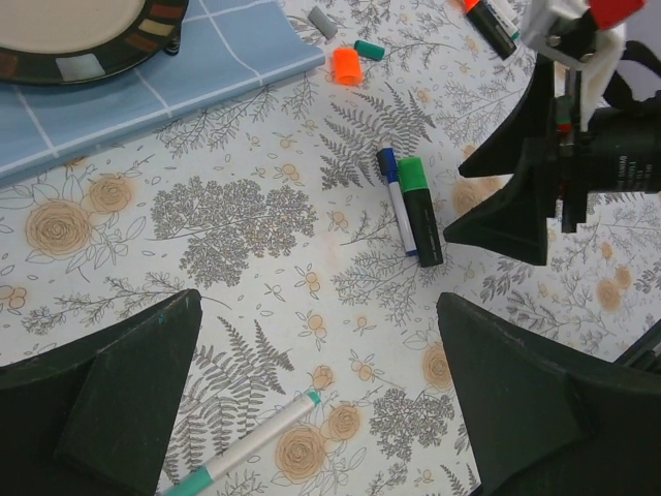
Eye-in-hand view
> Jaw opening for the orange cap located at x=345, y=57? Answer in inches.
1.0 in
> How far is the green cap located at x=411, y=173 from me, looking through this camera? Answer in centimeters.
38.2 cm
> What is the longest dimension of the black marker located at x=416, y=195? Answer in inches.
4.1 in
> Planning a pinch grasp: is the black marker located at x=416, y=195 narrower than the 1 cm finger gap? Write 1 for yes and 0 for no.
0
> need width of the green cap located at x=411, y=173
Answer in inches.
1.0 in
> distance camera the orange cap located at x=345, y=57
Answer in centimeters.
38.5 cm
